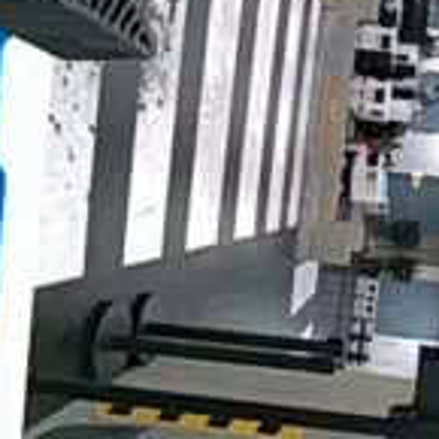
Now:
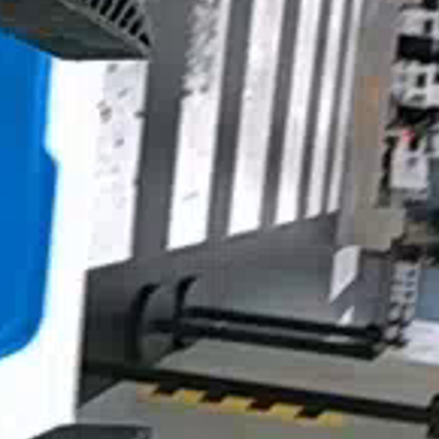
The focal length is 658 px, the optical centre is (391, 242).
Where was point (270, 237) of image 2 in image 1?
[229, 252]
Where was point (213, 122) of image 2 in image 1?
[169, 136]
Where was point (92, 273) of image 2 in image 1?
[41, 291]
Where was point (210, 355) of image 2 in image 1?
[167, 372]
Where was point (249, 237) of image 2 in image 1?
[207, 252]
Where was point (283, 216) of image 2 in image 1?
[241, 231]
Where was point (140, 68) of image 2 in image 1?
[93, 82]
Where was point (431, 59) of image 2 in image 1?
[389, 74]
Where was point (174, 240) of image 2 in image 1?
[129, 256]
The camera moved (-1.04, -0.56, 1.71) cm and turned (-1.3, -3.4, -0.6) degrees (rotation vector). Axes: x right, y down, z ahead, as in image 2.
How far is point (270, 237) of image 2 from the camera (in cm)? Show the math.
In image 1: (229, 252)
Lens distortion: small
Corrected for the turn = (229, 252) rotated by (1.3, 3.4, 0.6) degrees = (270, 236)
Shift in y = 236 - 237 = -1 px, too small to triangulate
Depth by eye ≈ 419.9 cm
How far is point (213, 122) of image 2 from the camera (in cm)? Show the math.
In image 1: (169, 136)
Lens distortion: small
Corrected for the turn = (169, 136) rotated by (1.3, 3.4, 0.6) degrees = (212, 121)
Shift in x = 212 - 213 = -1 px, too small to triangulate
Depth by eye ≈ 291.6 cm
